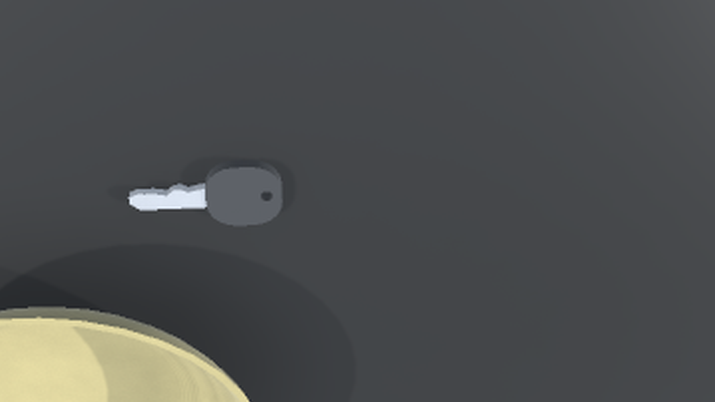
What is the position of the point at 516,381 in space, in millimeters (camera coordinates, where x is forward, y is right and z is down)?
(341, 65, 74)

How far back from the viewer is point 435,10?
0.730 feet

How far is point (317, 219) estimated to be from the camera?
27.0 cm

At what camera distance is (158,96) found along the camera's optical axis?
0.759 ft

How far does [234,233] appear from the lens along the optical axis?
271 millimetres

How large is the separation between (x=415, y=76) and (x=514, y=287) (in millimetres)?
104

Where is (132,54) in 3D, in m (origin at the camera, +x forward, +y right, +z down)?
(0.221, -0.064, -0.042)

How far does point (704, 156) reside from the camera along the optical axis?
269 millimetres

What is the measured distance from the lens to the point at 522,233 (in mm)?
284

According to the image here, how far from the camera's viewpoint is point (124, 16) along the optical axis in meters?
0.213

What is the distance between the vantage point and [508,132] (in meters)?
0.254

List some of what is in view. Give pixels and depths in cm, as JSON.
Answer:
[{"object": "key", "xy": [224, 194], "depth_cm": 25.4}]
